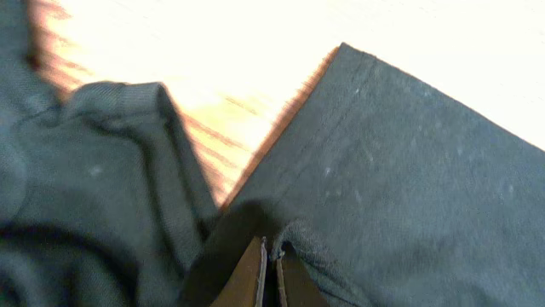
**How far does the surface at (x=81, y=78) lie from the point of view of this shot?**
The surface at (x=81, y=78) is at a depth of 0.139 m.

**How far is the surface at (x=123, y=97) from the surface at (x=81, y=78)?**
The surface at (x=123, y=97) and the surface at (x=81, y=78) are 0.039 m apart.

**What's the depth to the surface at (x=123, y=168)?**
The scene depth at the surface at (x=123, y=168) is 0.121 m.

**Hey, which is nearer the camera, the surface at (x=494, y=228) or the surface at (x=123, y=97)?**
The nearer to the camera, of the surface at (x=494, y=228) and the surface at (x=123, y=97), is the surface at (x=123, y=97).

